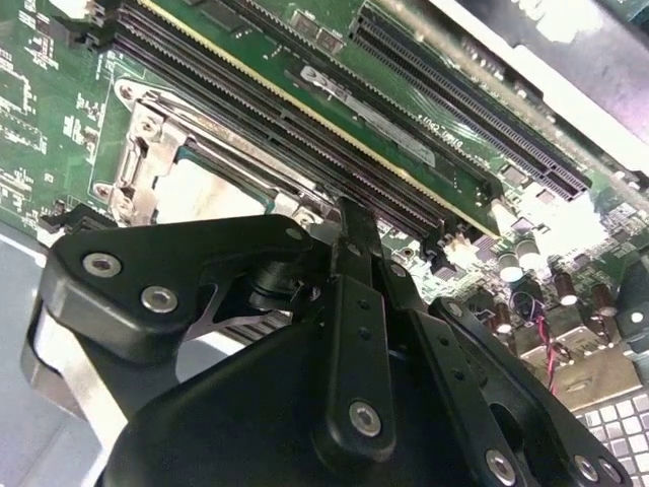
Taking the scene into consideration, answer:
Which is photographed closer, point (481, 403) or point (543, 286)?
point (481, 403)

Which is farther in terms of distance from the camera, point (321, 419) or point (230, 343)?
point (230, 343)

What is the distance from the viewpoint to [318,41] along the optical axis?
0.125 meters

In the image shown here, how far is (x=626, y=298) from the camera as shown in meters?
0.159

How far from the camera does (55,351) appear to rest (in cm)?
7.5

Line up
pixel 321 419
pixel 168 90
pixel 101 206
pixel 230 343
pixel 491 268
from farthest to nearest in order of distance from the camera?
pixel 230 343 → pixel 101 206 → pixel 491 268 → pixel 168 90 → pixel 321 419

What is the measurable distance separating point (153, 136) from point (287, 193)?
0.183 ft

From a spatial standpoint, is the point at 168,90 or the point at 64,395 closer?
the point at 64,395

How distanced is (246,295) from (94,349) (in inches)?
1.80

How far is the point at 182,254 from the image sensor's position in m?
0.086

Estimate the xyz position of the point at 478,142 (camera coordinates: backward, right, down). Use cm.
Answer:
(-13.7, 5.3, -3.4)

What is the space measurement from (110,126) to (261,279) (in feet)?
0.340

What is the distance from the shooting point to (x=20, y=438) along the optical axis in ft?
0.561

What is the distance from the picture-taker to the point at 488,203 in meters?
0.130

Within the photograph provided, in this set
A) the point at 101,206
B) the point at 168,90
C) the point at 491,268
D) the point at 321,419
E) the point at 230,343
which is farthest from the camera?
the point at 230,343

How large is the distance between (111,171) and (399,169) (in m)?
0.133

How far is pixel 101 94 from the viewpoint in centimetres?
15.3

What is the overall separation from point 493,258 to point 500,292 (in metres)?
0.021

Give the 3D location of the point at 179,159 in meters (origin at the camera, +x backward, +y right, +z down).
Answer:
(-0.157, -0.056, -0.032)

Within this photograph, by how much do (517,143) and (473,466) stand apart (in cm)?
9.6

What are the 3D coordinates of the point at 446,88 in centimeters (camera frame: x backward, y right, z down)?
(-11.7, 3.6, -4.5)

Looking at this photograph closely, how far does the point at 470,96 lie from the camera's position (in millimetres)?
118

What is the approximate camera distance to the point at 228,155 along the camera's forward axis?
0.155m
